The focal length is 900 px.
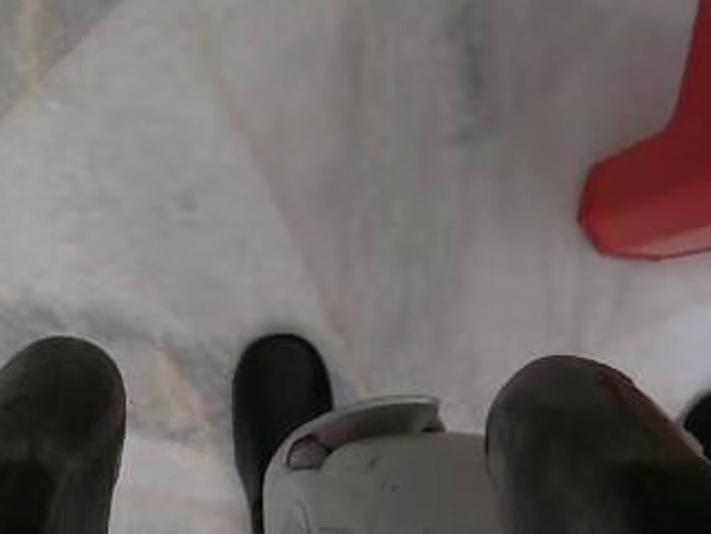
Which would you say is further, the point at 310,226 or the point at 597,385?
the point at 310,226

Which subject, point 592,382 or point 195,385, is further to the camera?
point 195,385

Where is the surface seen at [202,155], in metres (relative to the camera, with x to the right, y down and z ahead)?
(-0.109, -0.077, 0.628)

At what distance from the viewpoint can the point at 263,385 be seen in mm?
614

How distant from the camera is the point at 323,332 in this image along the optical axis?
0.636 meters

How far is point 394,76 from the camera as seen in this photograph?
2.118 ft

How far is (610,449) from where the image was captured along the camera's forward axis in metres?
0.084

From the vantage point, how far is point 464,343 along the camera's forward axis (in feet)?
2.126

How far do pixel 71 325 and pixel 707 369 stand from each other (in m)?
0.456

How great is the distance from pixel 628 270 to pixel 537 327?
75 millimetres

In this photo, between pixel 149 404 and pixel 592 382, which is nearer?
pixel 592 382

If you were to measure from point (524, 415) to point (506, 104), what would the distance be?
576 mm

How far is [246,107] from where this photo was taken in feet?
2.076

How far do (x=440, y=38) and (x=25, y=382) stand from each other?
592 mm

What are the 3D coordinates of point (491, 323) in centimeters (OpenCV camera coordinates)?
(9.4, 4.1, 65.0)

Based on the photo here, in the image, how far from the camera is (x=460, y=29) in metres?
0.651

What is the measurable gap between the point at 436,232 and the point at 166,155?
19.7 centimetres

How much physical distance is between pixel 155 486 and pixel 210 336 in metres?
0.116

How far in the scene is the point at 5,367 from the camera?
0.096 metres

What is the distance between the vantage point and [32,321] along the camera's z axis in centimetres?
61.3

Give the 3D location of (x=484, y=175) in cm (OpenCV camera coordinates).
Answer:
(8.8, -6.2, 65.2)
